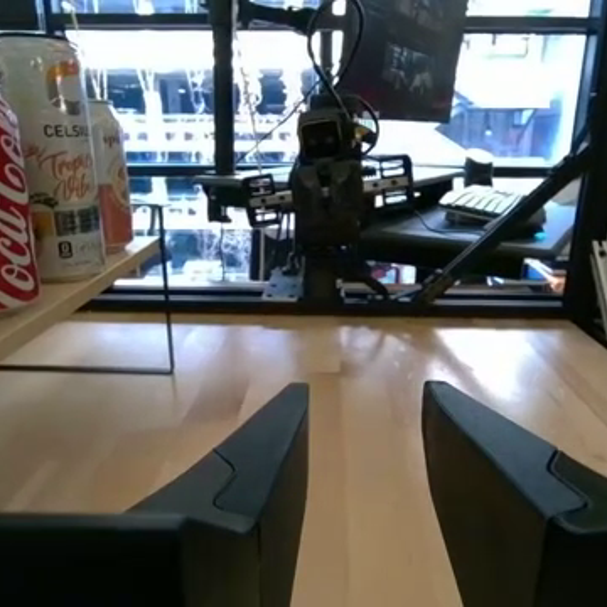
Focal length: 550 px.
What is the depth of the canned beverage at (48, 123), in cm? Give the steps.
Actual span ≈ 15.5 cm
Opposite edges: (26, 33), (87, 277)
Span in the image = sqrt((87 - 26)^2 + (277 - 33)^2) = 252 px
Depth = focal length * actual span / span in the image = 550 * 15.5 / 252 = 33.8 cm
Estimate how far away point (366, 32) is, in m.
1.065
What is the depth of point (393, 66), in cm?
114.7
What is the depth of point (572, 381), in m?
0.569
